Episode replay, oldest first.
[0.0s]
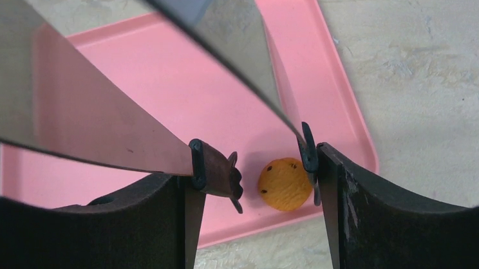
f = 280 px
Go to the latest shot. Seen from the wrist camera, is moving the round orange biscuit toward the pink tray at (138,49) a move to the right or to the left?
Left.
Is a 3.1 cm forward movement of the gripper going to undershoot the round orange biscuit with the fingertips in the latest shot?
No.
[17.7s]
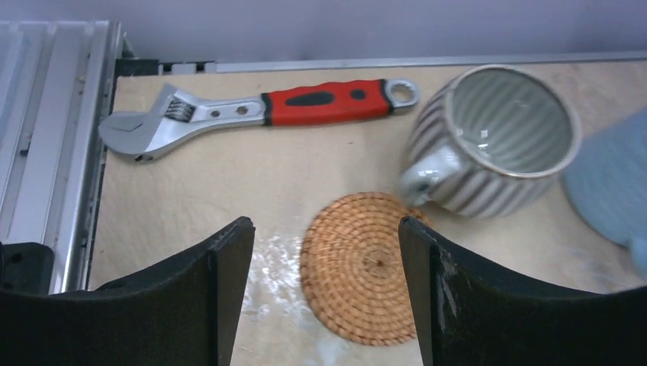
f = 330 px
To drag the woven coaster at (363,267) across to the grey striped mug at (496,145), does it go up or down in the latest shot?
Up.
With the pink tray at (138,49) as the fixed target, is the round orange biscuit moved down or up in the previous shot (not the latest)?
Up.
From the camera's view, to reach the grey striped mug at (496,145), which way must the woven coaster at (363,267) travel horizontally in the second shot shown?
Right.
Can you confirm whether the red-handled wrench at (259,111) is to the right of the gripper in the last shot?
No.
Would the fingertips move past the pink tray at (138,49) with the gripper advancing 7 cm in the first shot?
No.
